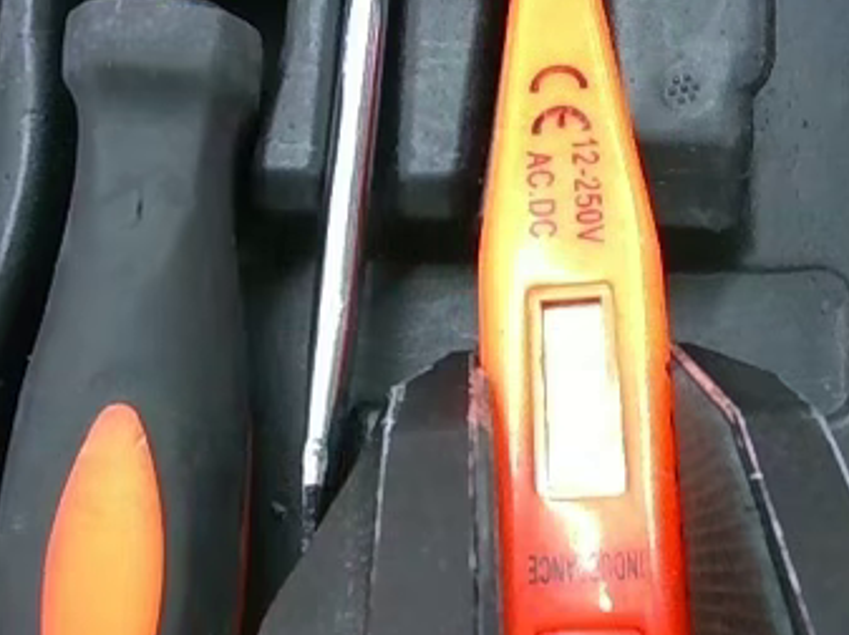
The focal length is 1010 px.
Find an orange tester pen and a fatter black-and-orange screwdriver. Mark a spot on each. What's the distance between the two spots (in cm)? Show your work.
Orange tester pen: at (560, 180), depth ≈ 9.9 cm
Fatter black-and-orange screwdriver: at (117, 555), depth ≈ 9.3 cm
Difference in the image plane ≈ 5.5 cm
Depth difference = 9.9 − 9.3 = 0.6 cm
Distance = √(difference in the image plane² + depth difference²) = √(5.5² + 0.6²) = 5.5 cm
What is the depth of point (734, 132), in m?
0.108
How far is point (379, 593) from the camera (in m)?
0.063
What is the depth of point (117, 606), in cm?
9.2
